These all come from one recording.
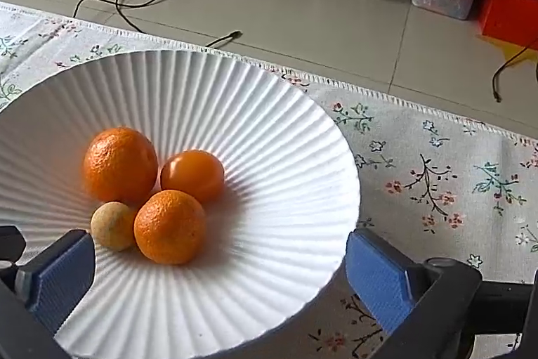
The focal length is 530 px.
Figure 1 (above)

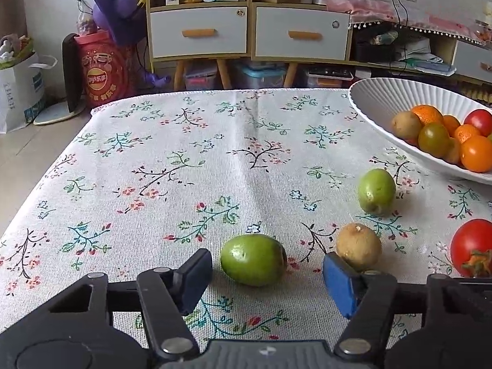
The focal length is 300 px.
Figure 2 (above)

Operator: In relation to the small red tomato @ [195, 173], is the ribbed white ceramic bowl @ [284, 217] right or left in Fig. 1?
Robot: right
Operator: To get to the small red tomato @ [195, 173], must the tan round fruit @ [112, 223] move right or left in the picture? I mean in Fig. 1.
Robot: right
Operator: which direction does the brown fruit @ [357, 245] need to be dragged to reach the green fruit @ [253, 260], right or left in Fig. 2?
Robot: left
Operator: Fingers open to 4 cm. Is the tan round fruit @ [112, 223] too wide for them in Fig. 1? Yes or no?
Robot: no
